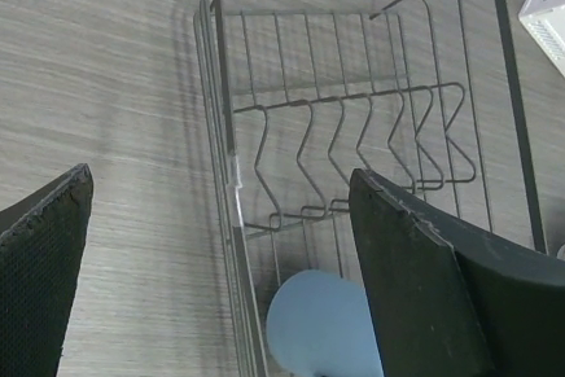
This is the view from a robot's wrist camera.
> What's the fingertip-to-target distance if the target is the light blue cup at 320,331?
That's about 22.6 centimetres.
